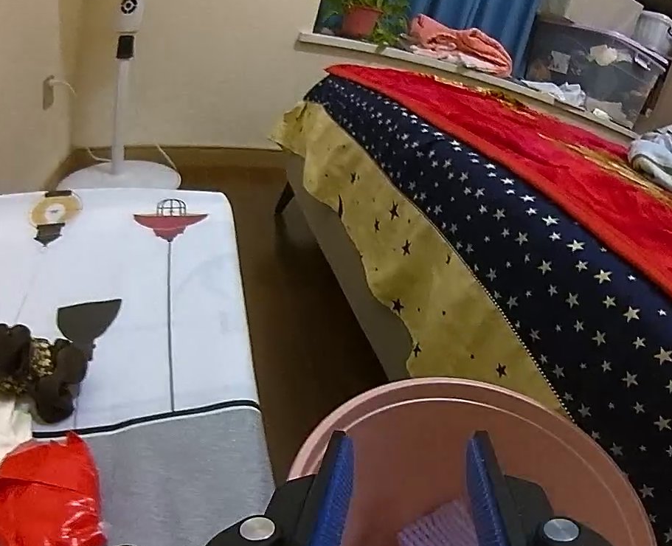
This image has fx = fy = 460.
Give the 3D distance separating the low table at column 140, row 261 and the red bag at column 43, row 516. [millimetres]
252 millimetres.
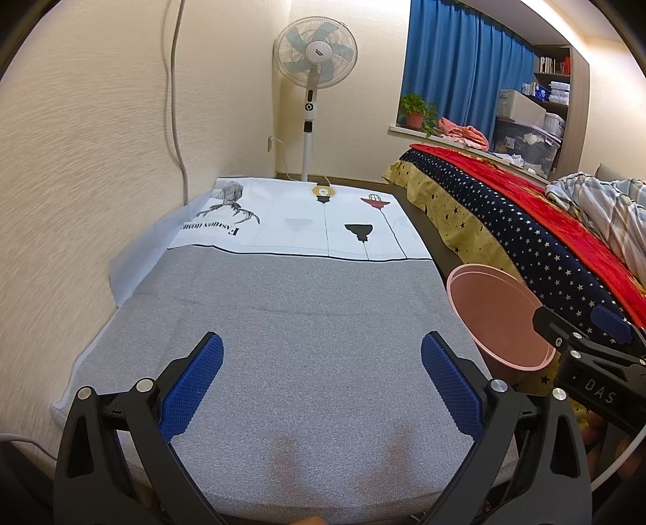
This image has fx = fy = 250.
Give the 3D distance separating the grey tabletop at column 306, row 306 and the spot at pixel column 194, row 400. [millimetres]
232 millimetres.
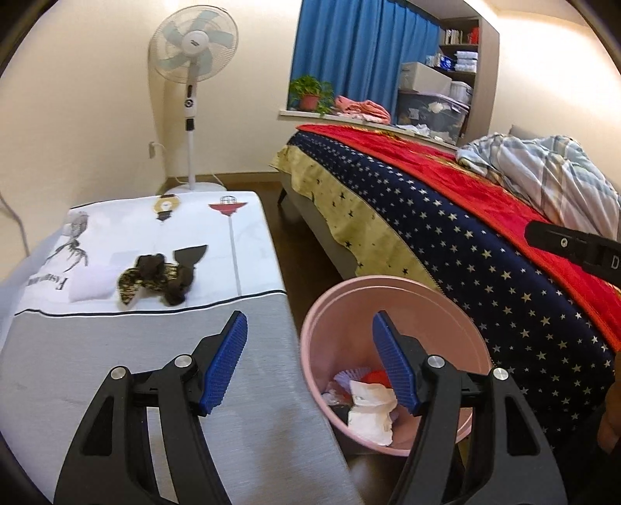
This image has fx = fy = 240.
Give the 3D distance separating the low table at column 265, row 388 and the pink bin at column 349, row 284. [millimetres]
179 millimetres.
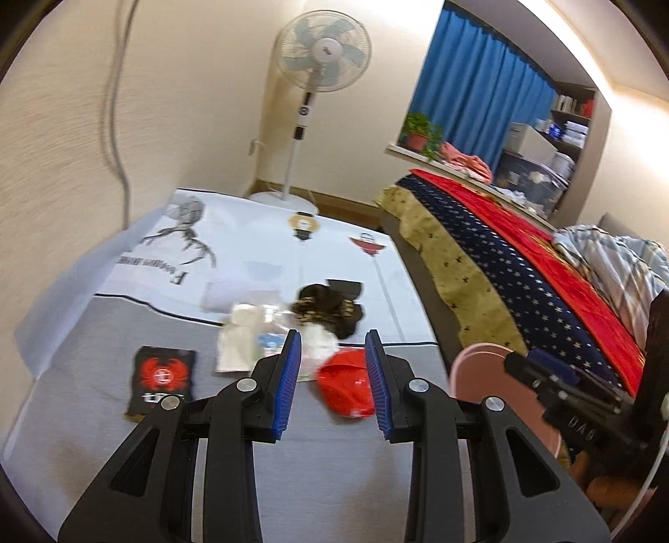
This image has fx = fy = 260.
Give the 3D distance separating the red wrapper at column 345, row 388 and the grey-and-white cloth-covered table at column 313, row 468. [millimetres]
82 millimetres.
